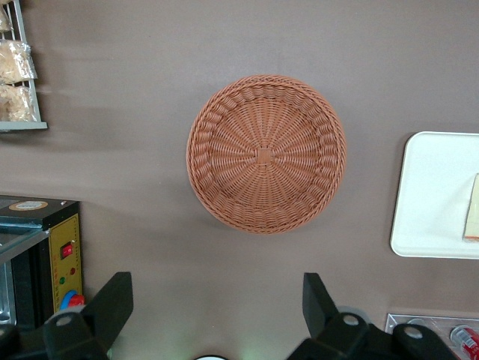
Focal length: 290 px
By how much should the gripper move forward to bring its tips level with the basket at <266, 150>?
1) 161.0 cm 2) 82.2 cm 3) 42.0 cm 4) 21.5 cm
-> 3) 42.0 cm
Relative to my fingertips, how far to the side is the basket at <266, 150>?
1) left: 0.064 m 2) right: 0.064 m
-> 2) right: 0.064 m
